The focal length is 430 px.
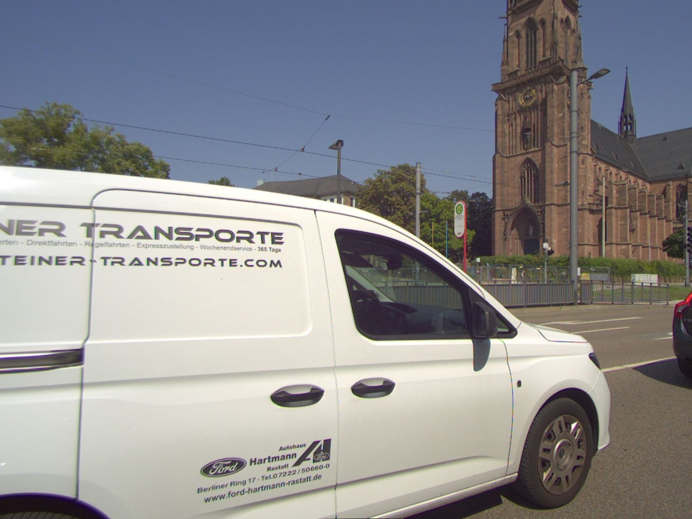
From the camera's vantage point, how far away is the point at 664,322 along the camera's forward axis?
5302mm

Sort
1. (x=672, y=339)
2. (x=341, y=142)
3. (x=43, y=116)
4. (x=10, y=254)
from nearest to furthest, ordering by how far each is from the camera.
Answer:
(x=10, y=254)
(x=43, y=116)
(x=341, y=142)
(x=672, y=339)

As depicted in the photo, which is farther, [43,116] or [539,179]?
[539,179]

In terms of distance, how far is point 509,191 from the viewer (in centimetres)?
7136

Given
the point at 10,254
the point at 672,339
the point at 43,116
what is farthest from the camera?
the point at 672,339

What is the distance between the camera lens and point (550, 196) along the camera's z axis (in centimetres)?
6449

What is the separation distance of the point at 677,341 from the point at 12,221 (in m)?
6.47

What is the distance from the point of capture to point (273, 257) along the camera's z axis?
1915 mm

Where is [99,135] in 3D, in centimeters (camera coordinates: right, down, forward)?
(-92, -45, 166)

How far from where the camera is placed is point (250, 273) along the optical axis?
1.76m

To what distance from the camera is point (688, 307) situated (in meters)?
5.13

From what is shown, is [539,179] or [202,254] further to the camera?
[539,179]

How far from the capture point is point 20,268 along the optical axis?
149 centimetres

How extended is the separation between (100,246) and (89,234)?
0.17 feet

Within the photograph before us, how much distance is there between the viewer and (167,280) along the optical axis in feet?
5.28

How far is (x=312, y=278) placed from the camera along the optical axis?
1907 millimetres

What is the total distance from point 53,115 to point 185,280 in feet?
2.44

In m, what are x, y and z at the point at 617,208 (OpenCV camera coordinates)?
(44.56, -8.09, 67.20)

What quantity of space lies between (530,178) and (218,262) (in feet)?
247

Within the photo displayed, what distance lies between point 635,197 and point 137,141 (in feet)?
296

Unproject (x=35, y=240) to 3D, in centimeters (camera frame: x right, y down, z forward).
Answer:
(-107, -6, 154)

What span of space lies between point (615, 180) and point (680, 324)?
75524 millimetres

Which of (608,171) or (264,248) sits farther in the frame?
(608,171)
